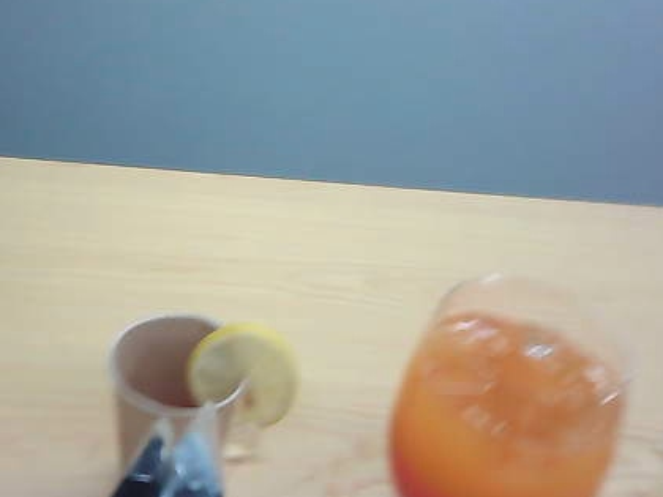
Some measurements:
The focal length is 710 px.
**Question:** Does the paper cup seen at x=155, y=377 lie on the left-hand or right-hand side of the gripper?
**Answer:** Left

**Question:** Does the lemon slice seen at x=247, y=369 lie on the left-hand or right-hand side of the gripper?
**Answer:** Right

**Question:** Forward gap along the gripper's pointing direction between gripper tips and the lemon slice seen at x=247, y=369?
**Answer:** 8.3 in

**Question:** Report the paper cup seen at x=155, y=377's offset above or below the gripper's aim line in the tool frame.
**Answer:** Down 8.5 in

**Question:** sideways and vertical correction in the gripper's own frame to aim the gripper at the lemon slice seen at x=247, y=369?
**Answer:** Right 0.4 in, down 7.3 in

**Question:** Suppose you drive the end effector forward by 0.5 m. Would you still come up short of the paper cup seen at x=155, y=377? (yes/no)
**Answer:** No

